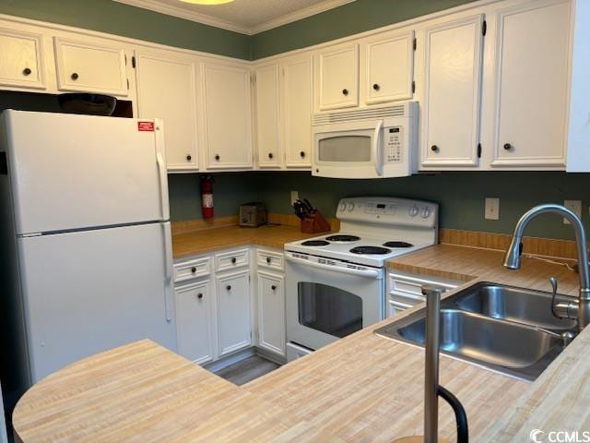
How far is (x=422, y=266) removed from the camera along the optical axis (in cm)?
220

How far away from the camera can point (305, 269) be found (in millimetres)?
2730

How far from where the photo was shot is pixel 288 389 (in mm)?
1027

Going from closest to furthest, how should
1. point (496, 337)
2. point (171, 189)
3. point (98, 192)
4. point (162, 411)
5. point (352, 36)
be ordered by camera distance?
point (162, 411), point (496, 337), point (98, 192), point (352, 36), point (171, 189)

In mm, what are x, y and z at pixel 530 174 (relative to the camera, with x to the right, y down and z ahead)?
(1292, -255, 2365)

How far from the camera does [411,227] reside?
110 inches

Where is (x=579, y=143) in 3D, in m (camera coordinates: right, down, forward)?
(1.14, -0.31, 1.72)

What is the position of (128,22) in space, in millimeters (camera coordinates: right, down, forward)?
(-1099, -1312, 2848)

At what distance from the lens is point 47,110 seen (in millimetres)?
2715

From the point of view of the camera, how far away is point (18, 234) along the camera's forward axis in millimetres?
2023

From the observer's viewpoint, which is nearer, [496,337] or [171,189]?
[496,337]

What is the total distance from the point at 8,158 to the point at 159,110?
112 cm

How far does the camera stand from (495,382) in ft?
3.41

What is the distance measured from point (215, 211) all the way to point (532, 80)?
2493 mm

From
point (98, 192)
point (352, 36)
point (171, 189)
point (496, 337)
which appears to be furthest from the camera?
point (171, 189)

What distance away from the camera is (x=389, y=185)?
9.89ft

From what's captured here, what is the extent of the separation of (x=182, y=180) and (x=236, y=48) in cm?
115

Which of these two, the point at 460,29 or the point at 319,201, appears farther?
the point at 319,201

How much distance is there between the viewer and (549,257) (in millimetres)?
2332

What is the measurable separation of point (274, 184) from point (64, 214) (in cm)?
200

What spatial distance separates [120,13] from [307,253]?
6.47 ft

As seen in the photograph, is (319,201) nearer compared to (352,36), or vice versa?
(352,36)

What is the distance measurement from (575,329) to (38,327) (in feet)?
7.47
